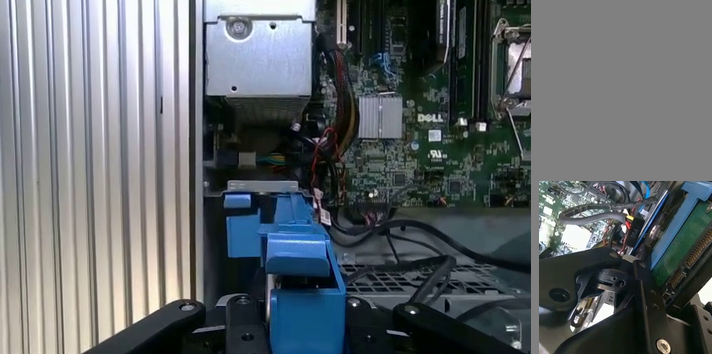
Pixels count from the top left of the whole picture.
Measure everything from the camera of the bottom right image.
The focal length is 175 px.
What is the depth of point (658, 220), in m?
0.169
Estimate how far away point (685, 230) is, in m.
0.111
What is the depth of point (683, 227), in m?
0.115
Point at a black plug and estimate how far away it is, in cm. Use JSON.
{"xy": [633, 232], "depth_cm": 12.8}
